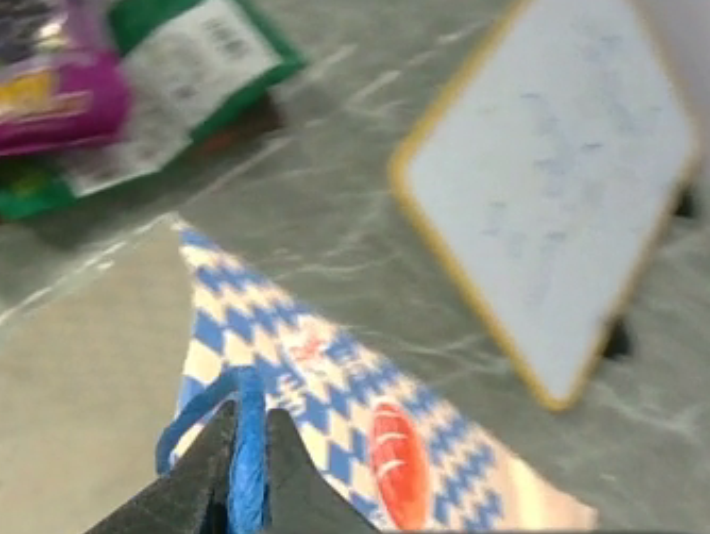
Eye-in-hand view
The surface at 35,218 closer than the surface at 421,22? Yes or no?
Yes.
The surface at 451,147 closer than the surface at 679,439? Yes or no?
Yes.
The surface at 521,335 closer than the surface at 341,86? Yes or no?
Yes.
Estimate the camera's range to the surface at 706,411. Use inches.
24.5 inches.
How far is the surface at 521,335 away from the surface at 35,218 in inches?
13.1 inches.
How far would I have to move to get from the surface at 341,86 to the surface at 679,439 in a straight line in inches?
14.4 inches.
